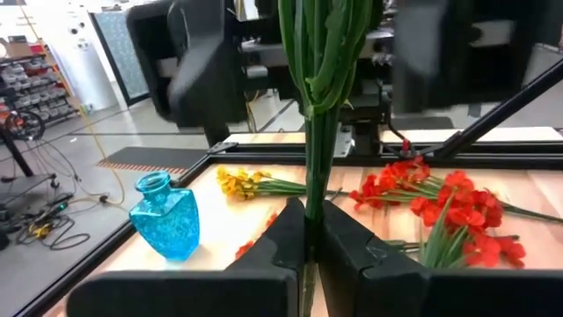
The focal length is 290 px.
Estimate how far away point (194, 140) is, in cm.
341.6
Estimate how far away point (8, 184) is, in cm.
284.3
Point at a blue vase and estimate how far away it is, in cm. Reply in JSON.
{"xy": [163, 216], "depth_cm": 37.4}
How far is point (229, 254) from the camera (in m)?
0.41
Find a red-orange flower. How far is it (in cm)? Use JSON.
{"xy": [481, 250], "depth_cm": 31.2}
